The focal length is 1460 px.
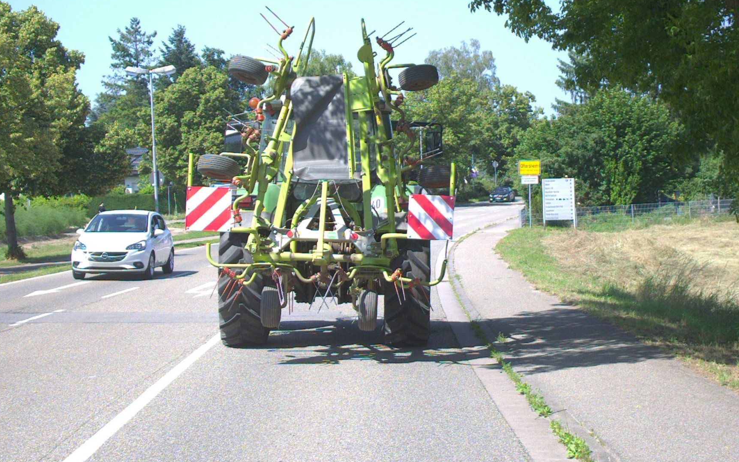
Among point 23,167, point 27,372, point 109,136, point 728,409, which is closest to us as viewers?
point 728,409

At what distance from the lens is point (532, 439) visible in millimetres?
9872

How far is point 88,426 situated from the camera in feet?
33.8

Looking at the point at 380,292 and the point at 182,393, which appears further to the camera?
the point at 380,292

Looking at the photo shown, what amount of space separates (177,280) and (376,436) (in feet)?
68.5

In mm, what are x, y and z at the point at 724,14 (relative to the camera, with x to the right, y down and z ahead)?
(3352, -2032, 13833)

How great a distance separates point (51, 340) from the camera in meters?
17.0

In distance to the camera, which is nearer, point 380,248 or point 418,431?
point 418,431

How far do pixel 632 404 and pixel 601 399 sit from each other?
1.38ft

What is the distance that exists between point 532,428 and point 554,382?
2.35 metres

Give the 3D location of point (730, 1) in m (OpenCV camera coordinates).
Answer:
(3.60, -2.28, 14.61)

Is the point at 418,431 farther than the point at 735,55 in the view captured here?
No

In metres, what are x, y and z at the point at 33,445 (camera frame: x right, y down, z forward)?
(-2.19, 1.38, 9.53)

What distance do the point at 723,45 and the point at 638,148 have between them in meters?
55.3

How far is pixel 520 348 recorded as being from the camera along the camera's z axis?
15829 millimetres

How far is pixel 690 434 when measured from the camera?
375 inches

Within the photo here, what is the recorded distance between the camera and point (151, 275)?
32244mm

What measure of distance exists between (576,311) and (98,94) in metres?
33.0

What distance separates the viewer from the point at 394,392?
486 inches

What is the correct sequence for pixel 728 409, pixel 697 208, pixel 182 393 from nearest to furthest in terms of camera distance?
pixel 728 409 < pixel 182 393 < pixel 697 208

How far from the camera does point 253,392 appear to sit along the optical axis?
12195 mm

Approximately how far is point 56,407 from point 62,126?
39.0m

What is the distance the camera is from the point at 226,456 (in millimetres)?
9122
